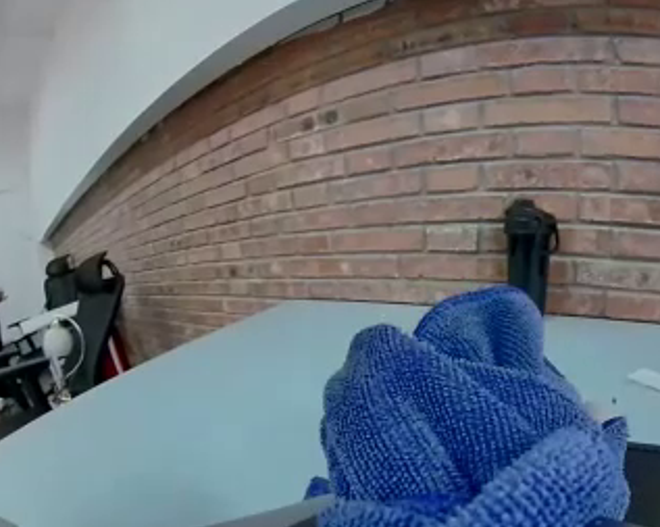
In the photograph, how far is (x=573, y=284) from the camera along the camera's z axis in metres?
0.461

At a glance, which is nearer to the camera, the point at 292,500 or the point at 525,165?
the point at 292,500

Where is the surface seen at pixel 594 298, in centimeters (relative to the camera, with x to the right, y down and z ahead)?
(47.1, 4.3, 43.5)

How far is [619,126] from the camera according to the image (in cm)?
38.4

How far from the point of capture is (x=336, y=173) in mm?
778

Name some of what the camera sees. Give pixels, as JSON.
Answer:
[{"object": "telephone", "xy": [654, 490]}]

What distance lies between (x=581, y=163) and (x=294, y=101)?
69.1 cm

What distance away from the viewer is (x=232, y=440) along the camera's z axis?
31.0 cm

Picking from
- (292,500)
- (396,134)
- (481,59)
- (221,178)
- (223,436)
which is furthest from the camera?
(221,178)

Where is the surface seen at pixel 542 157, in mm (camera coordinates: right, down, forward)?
(358, -212, 480)

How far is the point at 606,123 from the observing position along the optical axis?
1.307ft

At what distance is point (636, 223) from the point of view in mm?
379

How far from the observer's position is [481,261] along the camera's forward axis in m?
0.576

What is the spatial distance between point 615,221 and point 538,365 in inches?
21.34

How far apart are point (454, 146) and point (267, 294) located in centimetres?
68.2

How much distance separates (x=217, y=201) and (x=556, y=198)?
3.243 feet

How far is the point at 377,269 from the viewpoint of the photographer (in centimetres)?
73.8

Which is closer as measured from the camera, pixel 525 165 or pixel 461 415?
pixel 461 415
